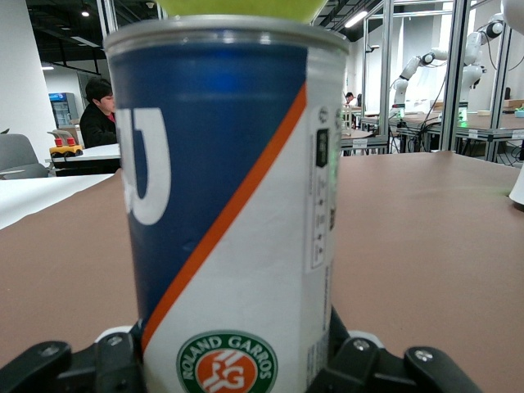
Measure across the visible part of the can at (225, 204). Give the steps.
Real size ≈ 6.2 cm
Edges: (126, 204), (335, 204)
Size in pixels = 335 - 126 = 209 px
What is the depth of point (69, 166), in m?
1.743
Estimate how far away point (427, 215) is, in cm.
54.2
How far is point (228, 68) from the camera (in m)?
0.072
